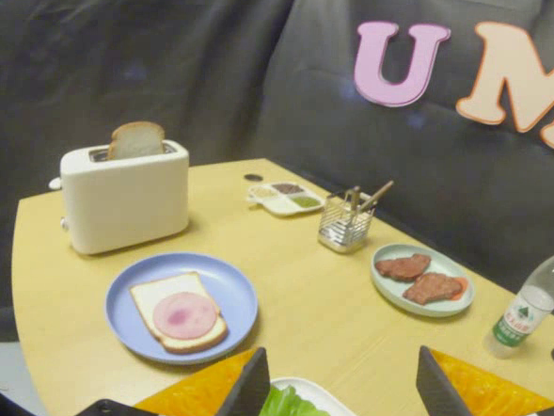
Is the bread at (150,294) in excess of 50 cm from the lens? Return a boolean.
False
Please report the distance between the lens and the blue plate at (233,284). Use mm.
About 446 mm
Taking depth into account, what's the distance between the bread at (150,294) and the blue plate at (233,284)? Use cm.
About 12.6 cm
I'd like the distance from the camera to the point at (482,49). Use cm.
About 53.9 cm
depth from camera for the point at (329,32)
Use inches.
About 34.8 in
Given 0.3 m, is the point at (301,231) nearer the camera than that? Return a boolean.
False
